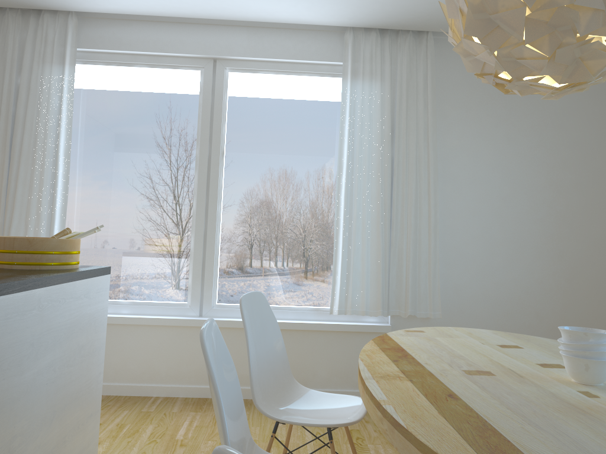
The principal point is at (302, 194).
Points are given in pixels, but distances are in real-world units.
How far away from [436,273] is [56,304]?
8.39 ft

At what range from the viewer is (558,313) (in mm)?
3832

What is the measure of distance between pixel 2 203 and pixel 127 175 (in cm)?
85

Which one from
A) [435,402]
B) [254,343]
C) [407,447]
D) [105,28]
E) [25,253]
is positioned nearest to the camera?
[407,447]

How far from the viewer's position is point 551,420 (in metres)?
1.22

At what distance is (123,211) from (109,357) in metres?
1.03

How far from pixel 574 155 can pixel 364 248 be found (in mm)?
1762

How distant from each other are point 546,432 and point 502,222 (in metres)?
2.91

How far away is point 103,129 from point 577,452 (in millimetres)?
3645

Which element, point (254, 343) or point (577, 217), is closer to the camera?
point (254, 343)

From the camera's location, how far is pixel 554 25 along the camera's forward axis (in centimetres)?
138

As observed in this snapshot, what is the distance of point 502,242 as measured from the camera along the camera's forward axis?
3860mm

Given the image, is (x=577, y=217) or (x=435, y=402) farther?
(x=577, y=217)

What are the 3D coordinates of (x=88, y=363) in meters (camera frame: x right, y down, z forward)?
(-1.00, 0.79, 2.44)

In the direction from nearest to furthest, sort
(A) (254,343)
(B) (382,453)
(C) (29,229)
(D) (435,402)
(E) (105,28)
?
(D) (435,402)
(A) (254,343)
(B) (382,453)
(C) (29,229)
(E) (105,28)

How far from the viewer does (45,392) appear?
1995 millimetres

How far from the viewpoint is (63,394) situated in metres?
2.16

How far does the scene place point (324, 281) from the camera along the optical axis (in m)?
3.87

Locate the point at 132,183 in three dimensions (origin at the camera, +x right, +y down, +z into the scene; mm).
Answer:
(-1256, -77, 3866)

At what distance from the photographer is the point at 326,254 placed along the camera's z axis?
3.89 metres

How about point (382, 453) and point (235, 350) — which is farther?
point (235, 350)

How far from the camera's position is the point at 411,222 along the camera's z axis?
3741mm

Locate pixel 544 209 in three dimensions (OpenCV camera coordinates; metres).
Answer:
(1.79, 0.12, 3.89)
